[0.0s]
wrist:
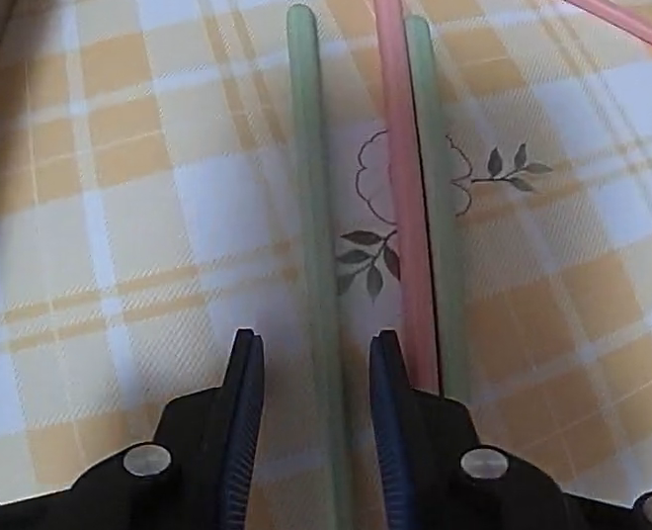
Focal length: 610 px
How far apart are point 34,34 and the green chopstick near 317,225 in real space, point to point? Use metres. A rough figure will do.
It comes to 0.11 m.
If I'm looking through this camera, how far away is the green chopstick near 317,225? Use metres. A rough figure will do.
Looks like 0.15 m.
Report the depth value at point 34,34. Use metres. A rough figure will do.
It's 0.16 m away.
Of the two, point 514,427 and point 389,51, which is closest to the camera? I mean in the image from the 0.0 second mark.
The nearer one is point 514,427.
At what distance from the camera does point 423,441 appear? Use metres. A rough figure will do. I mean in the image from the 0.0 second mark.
Estimated at 0.09 m.
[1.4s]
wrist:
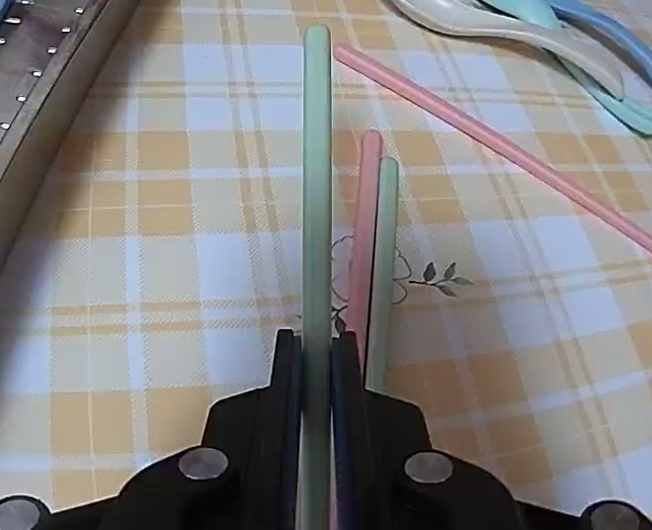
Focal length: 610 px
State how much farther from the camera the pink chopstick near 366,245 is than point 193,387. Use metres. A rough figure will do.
Approximately 0.04 m.
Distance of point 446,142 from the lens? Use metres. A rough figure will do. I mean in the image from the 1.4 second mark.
Its depth is about 0.26 m.
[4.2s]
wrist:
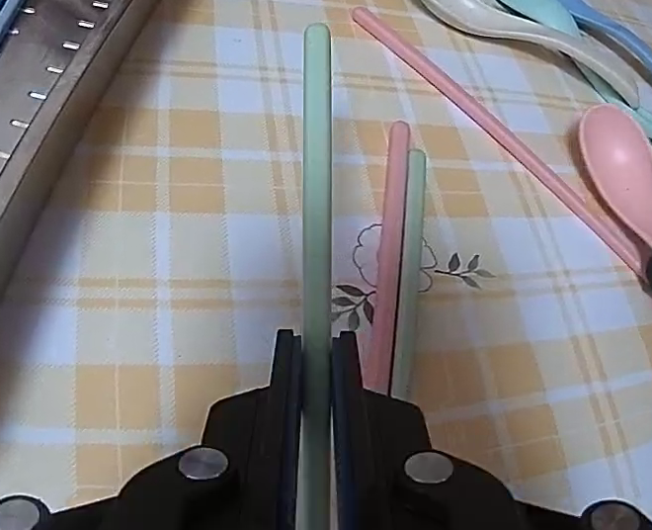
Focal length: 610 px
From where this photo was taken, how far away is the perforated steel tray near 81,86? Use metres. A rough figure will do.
Depth: 0.18 m.
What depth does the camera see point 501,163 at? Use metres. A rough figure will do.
Maybe 0.26 m.
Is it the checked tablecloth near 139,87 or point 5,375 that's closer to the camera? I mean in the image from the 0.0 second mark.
point 5,375
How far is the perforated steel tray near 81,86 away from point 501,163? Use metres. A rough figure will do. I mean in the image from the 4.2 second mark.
Estimated: 0.18 m.
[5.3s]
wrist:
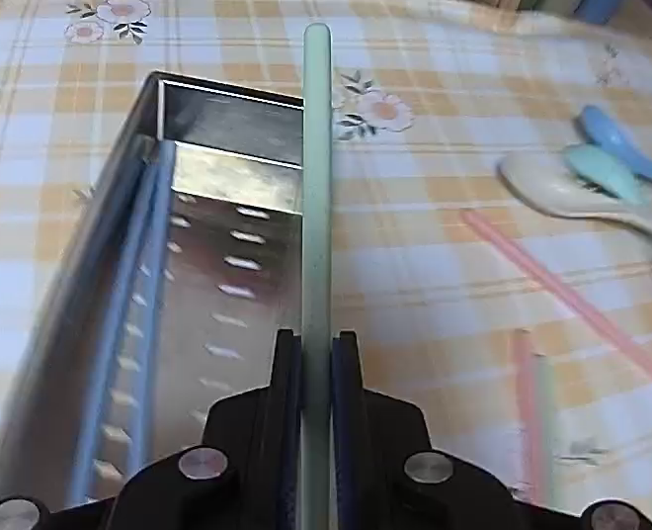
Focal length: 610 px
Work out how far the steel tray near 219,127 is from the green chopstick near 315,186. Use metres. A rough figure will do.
It comes to 0.19 m.
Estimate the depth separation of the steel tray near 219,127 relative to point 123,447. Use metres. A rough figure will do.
The steel tray near 219,127 is farther by 0.09 m.
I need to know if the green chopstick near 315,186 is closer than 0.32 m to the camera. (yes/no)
Yes
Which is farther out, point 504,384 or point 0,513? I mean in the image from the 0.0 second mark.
Point 504,384 is the farther one.
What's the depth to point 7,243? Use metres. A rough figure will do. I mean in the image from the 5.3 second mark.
0.26 m or so.
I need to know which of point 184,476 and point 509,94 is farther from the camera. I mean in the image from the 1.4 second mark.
Point 509,94 is deeper.
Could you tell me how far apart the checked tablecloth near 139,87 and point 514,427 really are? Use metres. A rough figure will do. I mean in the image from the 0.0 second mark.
Approximately 0.13 m.
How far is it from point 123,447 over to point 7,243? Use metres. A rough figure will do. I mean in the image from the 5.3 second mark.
Close to 0.12 m.
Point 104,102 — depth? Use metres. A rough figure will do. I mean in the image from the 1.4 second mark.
Approximately 0.23 m.
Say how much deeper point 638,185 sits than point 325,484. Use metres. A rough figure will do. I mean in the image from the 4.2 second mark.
0.12 m, approximately.
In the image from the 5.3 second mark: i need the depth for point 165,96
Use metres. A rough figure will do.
The depth is 0.30 m.
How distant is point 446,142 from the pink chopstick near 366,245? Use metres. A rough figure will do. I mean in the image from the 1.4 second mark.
That's roughly 0.07 m.
